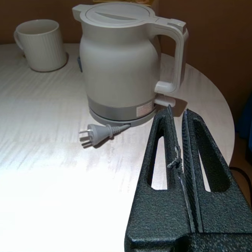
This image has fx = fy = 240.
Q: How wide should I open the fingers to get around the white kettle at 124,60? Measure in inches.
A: About 6.7 inches, judging by the image.
